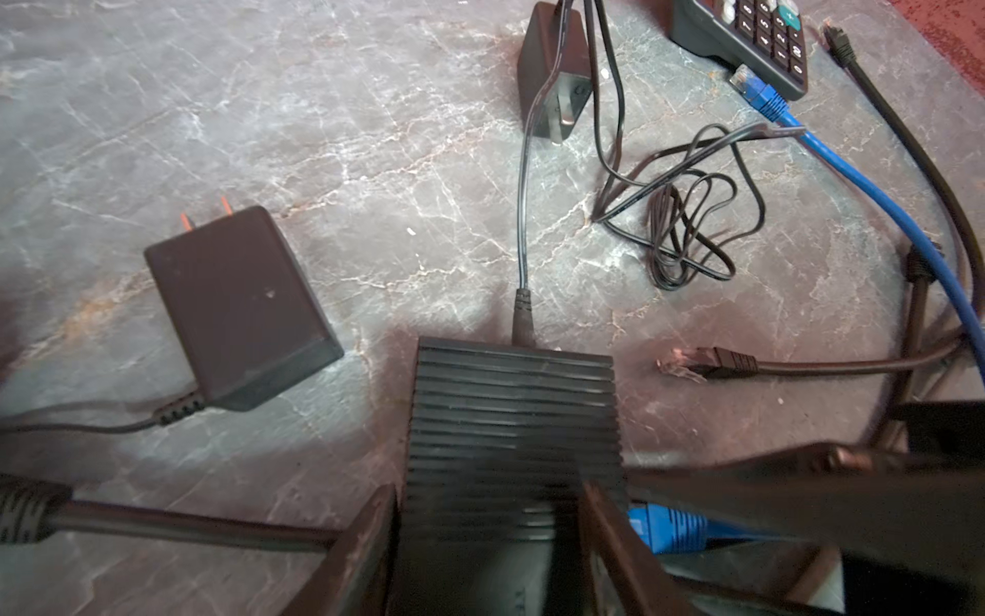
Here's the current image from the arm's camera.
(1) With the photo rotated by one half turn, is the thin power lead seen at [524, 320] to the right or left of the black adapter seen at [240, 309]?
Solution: Left.
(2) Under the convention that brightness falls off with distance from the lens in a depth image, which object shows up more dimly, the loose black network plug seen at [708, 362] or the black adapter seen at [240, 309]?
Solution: The loose black network plug.
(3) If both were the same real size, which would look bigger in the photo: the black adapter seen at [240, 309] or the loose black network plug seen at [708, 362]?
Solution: The black adapter.
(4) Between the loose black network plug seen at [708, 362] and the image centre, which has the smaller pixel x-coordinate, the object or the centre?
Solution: The centre.
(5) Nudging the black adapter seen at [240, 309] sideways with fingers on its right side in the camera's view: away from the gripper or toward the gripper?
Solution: Away from the gripper.
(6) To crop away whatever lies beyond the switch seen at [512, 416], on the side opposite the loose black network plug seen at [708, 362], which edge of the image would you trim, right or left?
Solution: Left.
